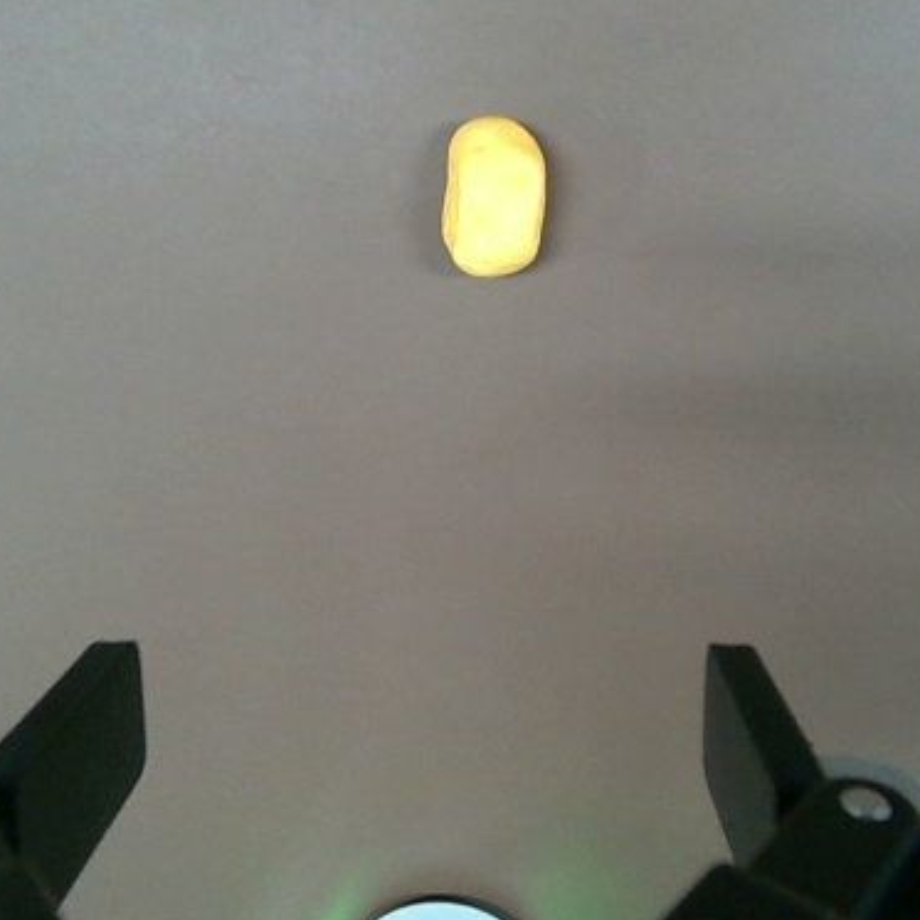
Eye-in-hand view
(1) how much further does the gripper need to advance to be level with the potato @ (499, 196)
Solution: 38 cm.
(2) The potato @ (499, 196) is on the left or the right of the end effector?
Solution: Right.
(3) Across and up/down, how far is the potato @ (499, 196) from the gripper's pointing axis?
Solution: Right: 2 cm, then up: 11 cm.
